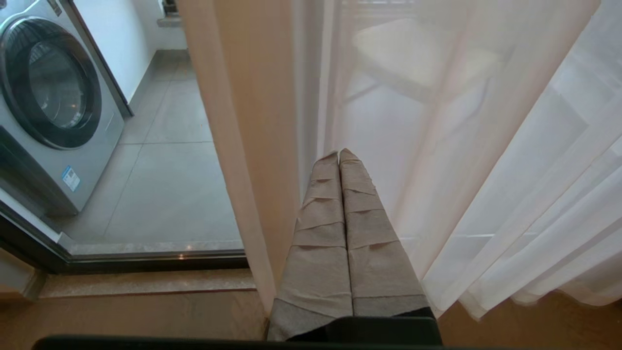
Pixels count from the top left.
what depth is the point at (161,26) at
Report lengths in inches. 71
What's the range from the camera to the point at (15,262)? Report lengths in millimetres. 1028
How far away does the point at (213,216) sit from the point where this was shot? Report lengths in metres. 1.33
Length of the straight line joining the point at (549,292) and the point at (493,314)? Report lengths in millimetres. 249
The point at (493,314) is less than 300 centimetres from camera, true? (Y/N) Y
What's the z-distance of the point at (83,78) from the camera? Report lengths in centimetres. 126
